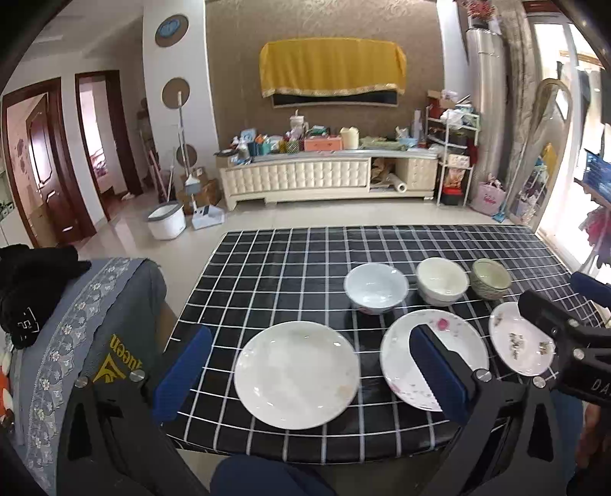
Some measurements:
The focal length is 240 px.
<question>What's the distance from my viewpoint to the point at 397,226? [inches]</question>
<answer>It's about 25.8 inches away.</answer>
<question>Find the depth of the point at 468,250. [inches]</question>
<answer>That's 21.4 inches.</answer>
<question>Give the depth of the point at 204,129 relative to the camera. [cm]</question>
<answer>The point at 204,129 sits about 171.1 centimetres away.</answer>
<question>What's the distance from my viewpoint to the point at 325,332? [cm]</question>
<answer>I'd estimate 35.6 centimetres.</answer>
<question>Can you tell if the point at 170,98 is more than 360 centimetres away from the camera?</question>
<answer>No</answer>
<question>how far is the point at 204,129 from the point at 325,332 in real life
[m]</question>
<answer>Around 2.074 metres, point to point.</answer>
